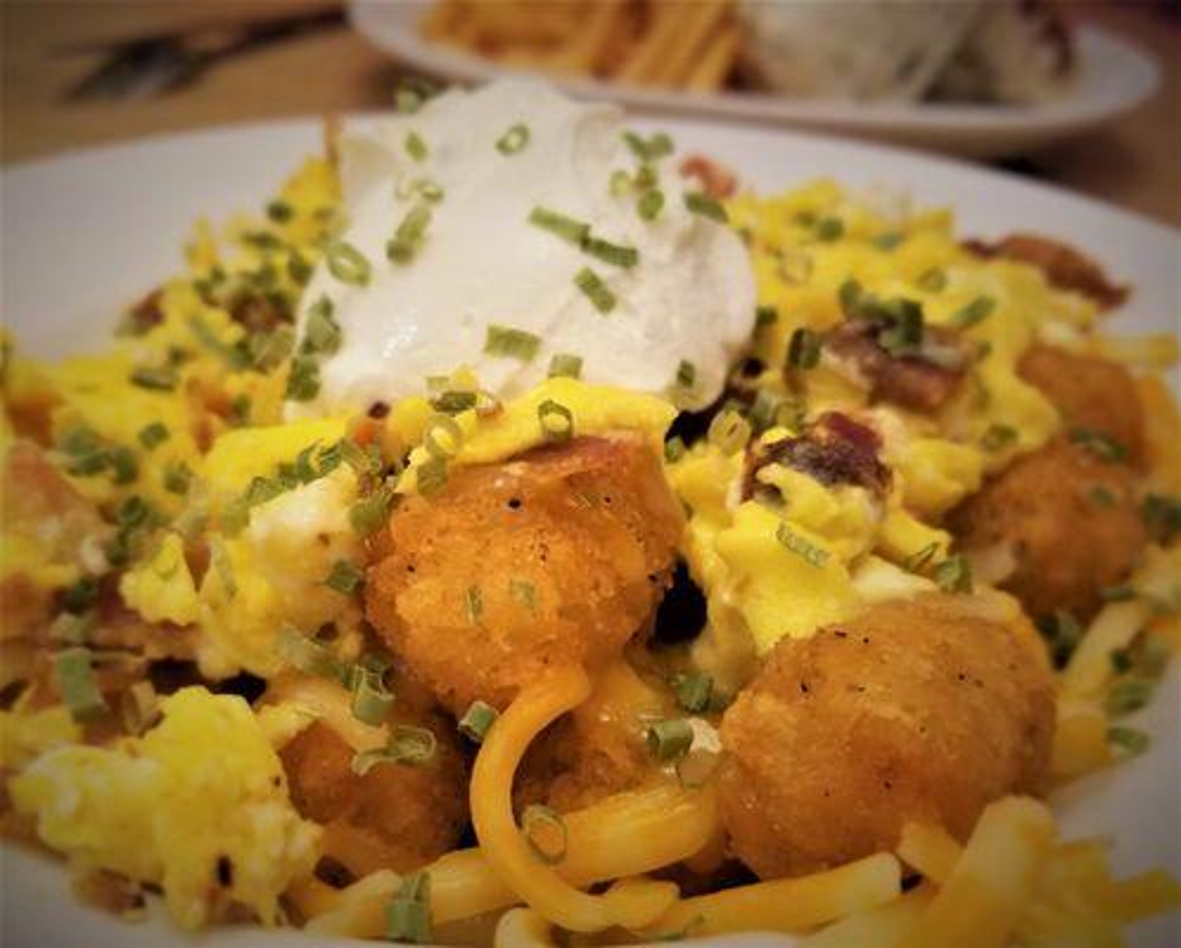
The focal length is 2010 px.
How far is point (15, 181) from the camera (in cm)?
31.0
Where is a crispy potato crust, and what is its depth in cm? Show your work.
Location: (881, 735)
Edge pixels: (722, 806), (1042, 664)
Size in the image = √((1042 - 722)² + (806 - 664)²) = 350 px
Actual size ≈ 3.3 cm
Distance = focal length × actual size / size in the image = 2010 × 3.3 / 350 = 19.0 cm
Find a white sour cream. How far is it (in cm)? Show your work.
Location: (525, 257)
Edge pixels: (345, 238), (752, 280)
Size in the image = √((752 - 345)² + (280 - 238)²) = 409 px
Actual size ≈ 4.7 cm
Distance = focal length × actual size / size in the image = 2010 × 4.7 / 409 = 23.1 cm
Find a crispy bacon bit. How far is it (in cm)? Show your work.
Location: (1056, 266)
Edge pixels: (968, 240), (1127, 295)
Size in the image = √((1127 - 968)² + (295 - 240)²) = 168 px
Actual size ≈ 2.5 cm
Distance = focal length × actual size / size in the image = 2010 × 2.5 / 168 = 29.9 cm
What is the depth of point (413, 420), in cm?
20.7
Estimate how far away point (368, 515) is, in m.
0.198
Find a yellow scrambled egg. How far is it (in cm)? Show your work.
Location: (179, 806)
Edge pixels: (10, 783), (318, 830)
Size in the image = √((318 - 10)² + (830 - 783)²) = 312 px
Actual size ≈ 2.9 cm
Distance = focal length × actual size / size in the image = 2010 × 2.9 / 312 = 18.7 cm
